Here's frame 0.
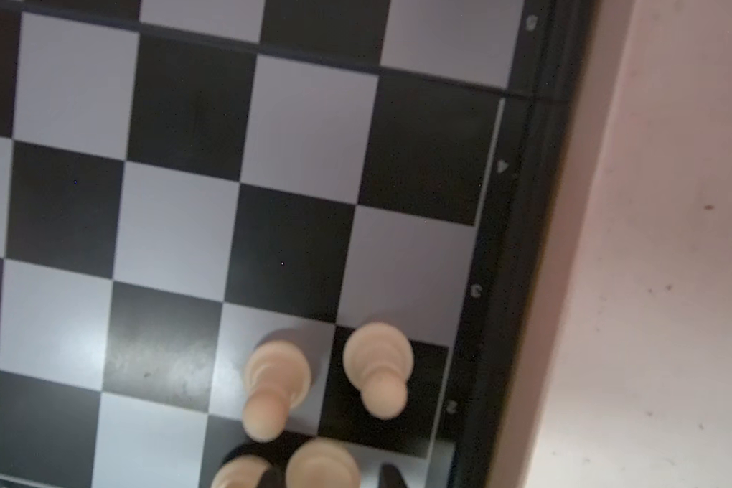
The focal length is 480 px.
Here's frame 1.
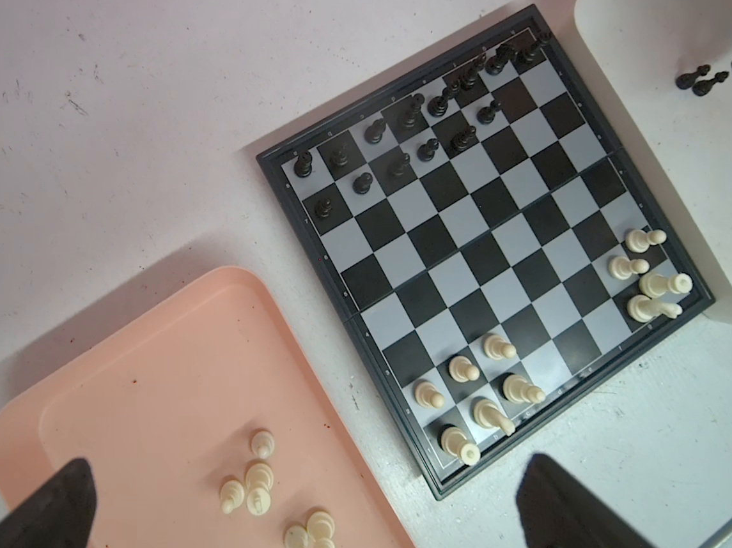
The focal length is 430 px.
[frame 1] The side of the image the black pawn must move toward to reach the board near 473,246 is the left.
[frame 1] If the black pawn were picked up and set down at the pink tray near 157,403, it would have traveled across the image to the left.
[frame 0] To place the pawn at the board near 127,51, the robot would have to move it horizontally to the left in the image.
